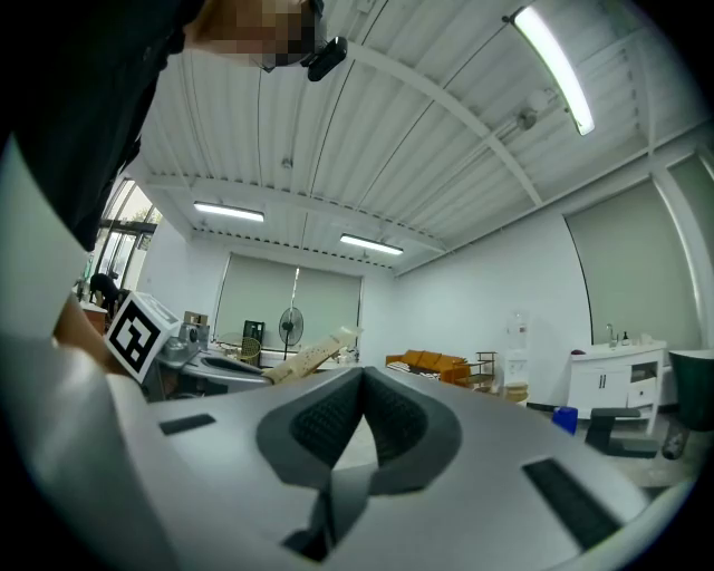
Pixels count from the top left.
Give me the range from the camera to pixel (229,230).
10.6 feet.

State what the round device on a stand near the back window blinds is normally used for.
Blowing air to cool people

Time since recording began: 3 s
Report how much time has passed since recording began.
It has been 3 seconds since recording began.

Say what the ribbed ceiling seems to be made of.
Corrugated metal

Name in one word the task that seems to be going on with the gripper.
Grasping

